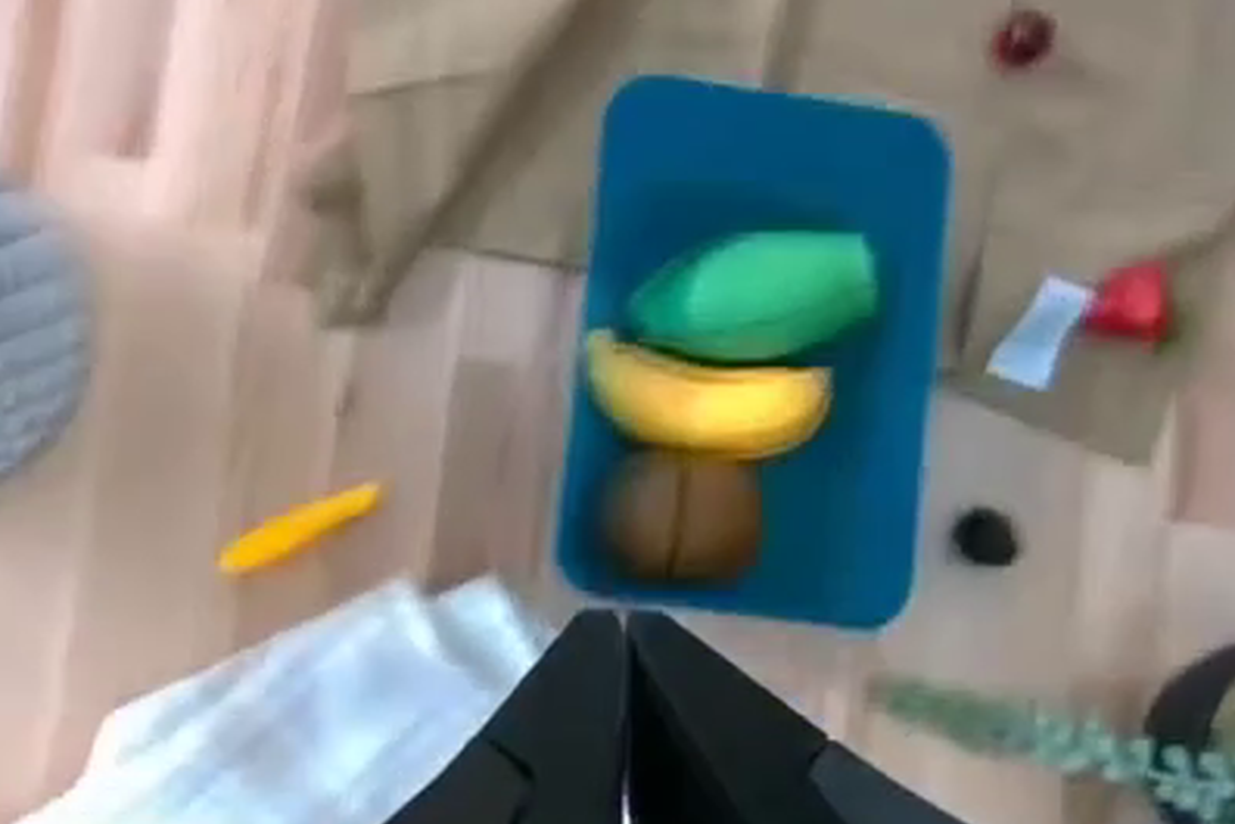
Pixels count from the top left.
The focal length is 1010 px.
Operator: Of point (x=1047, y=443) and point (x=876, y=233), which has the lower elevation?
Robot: Point (x=1047, y=443) is lower.
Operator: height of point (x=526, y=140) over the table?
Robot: Its height is 0.0 cm.
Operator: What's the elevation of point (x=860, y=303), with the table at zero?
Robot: Its height is 4.6 cm.
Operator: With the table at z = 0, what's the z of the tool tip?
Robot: The drop is 29.4 cm.
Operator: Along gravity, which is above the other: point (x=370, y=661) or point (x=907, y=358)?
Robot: Point (x=907, y=358) is higher.
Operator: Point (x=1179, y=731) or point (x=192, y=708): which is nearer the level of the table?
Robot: It's point (x=192, y=708).
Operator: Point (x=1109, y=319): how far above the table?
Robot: It's 1.9 cm up.
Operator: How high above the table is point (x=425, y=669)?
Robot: Its height is 3.5 cm.
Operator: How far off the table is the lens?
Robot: It's 40.4 cm up.
